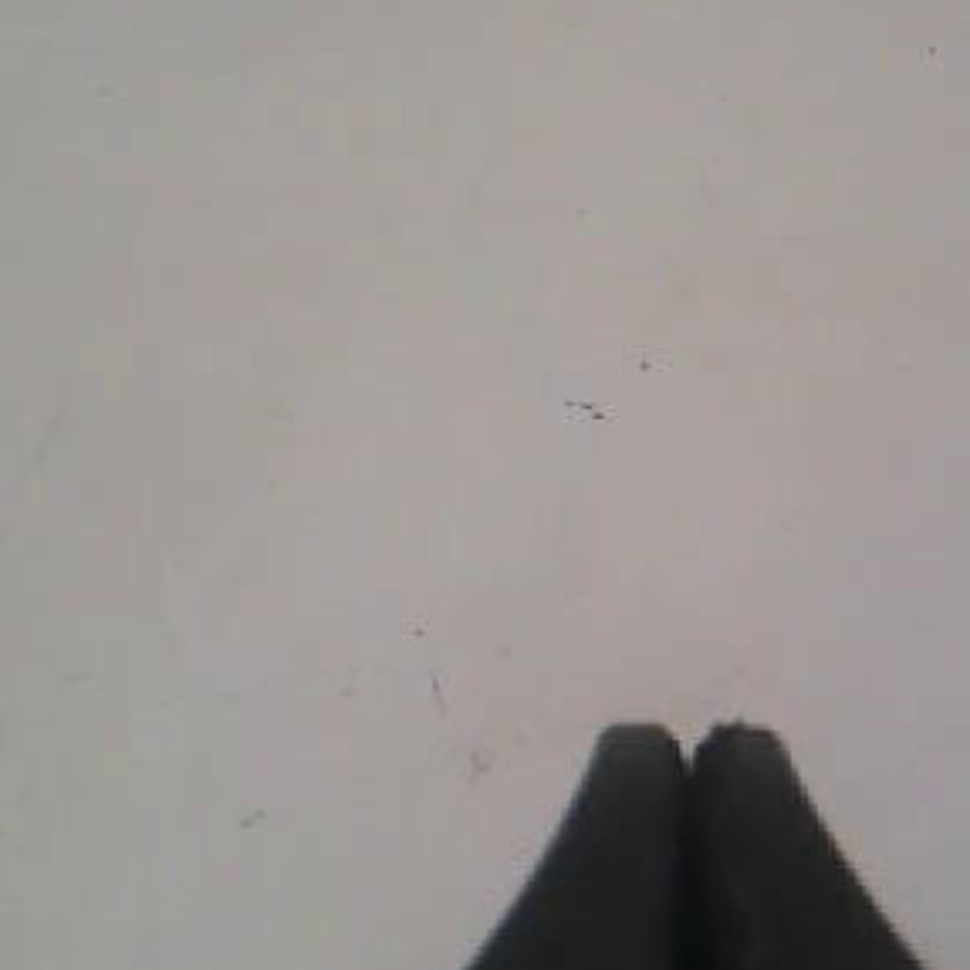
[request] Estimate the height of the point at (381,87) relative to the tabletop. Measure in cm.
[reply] 0.0
